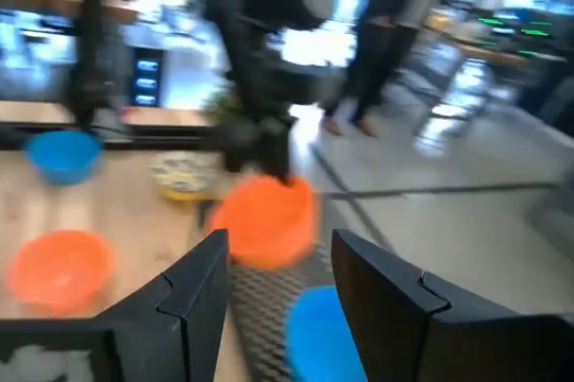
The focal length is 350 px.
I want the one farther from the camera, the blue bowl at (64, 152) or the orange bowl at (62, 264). the blue bowl
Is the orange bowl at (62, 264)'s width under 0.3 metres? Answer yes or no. Yes
